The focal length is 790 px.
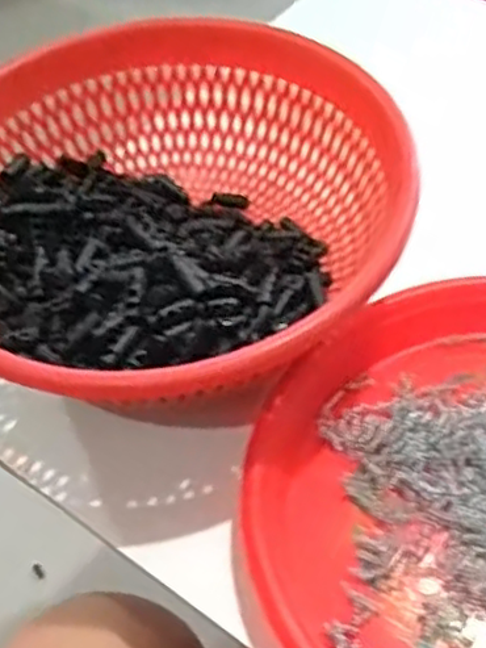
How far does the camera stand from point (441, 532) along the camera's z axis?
1.183 feet

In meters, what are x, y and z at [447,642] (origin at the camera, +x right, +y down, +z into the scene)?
(0.088, 0.137, 0.333)

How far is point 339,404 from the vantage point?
416 millimetres

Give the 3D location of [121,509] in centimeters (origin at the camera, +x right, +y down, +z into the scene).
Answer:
(-6.1, 9.3, 39.2)

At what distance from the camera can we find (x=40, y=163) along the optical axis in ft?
1.595

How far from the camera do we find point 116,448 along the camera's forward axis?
420 mm

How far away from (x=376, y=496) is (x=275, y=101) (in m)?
0.248

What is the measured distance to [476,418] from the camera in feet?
1.283

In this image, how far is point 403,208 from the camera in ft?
1.227

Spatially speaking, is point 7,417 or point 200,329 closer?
point 200,329

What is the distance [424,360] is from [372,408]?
4.8 cm

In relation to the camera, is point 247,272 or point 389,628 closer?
point 389,628

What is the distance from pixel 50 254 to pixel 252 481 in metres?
0.175

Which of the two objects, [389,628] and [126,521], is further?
[126,521]

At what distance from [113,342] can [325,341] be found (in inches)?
4.40

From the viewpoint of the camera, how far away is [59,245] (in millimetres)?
444

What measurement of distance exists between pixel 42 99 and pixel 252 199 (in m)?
0.139

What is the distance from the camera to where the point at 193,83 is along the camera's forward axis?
1.652ft

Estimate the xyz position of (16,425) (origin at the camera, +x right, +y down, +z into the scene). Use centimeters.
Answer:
(-12.4, 5.5, 43.0)

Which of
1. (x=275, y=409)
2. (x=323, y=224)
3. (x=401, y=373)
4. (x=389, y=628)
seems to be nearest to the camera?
(x=389, y=628)

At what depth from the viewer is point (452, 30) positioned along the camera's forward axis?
0.668 meters

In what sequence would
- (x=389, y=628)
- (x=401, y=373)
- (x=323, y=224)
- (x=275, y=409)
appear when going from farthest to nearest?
(x=323, y=224) → (x=401, y=373) → (x=275, y=409) → (x=389, y=628)
